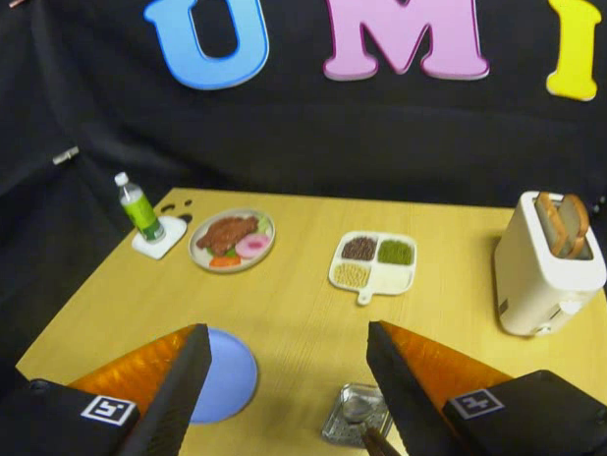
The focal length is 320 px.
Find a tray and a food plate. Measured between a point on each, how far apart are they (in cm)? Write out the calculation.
Tray: at (388, 279), depth ≈ 54.6 cm
Food plate: at (231, 262), depth ≈ 66.0 cm
Difference in the image plane ≈ 30.0 cm
Depth difference = 66.0 - 54.6 = 11.4 cm
Distance = √(difference in the image plane² + depth difference²) = √(30.0² + 11.4²) = 32.1 cm
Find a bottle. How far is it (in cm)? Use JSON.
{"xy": [136, 203], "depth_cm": 70.4}
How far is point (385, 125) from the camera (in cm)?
69.4
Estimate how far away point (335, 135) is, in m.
0.749
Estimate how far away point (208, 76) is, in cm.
73.1
